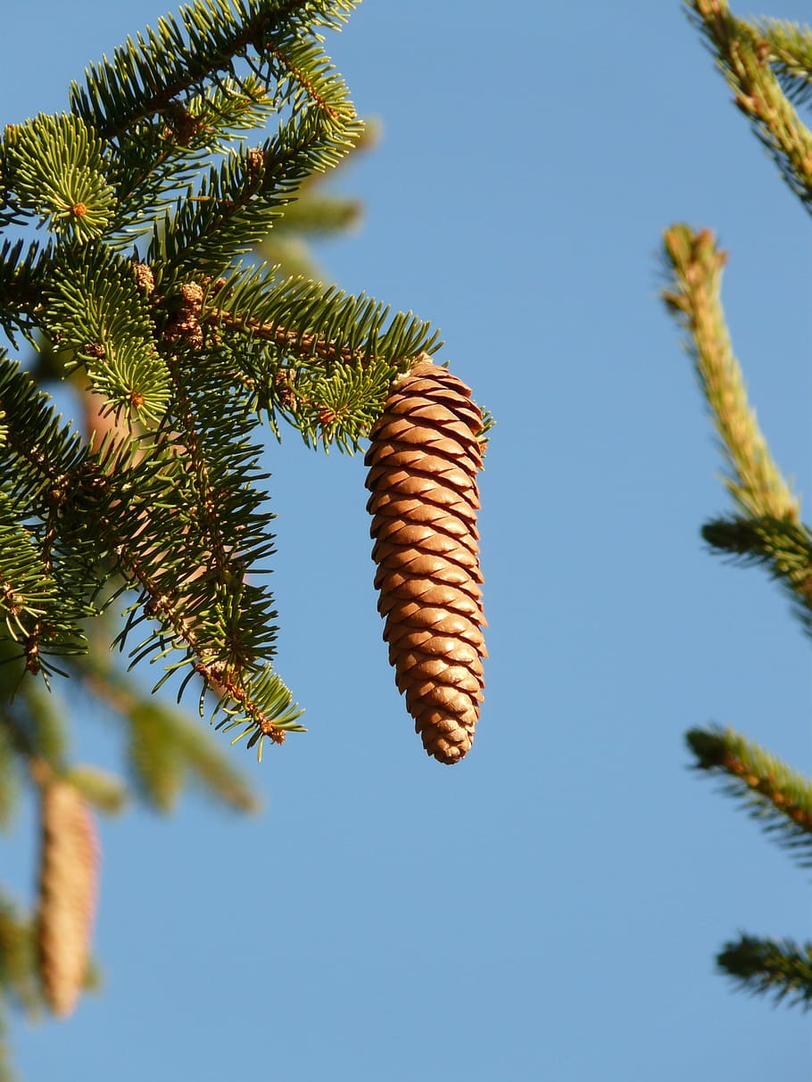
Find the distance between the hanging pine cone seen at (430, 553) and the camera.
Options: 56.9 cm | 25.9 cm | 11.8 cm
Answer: 56.9 cm
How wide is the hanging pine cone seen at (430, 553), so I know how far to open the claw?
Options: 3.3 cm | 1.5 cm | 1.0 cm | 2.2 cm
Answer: 3.3 cm
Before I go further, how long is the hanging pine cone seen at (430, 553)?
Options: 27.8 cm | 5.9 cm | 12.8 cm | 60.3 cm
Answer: 12.8 cm
